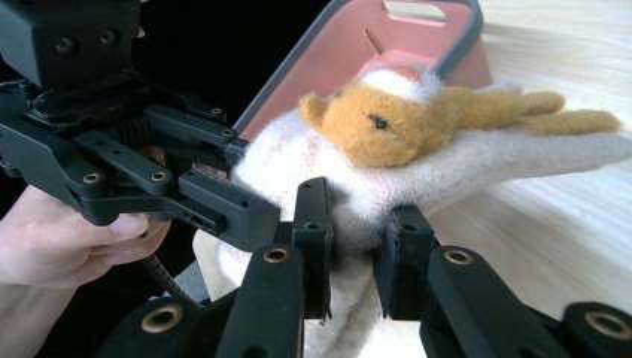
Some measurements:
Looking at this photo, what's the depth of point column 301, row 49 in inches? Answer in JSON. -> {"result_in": 14.4}
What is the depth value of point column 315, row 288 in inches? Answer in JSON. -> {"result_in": 2.8}
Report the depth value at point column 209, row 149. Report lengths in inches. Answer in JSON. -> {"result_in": 6.7}
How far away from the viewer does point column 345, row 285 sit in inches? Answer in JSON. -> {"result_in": 3.6}
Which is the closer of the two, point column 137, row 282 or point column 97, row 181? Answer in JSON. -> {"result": "point column 97, row 181"}
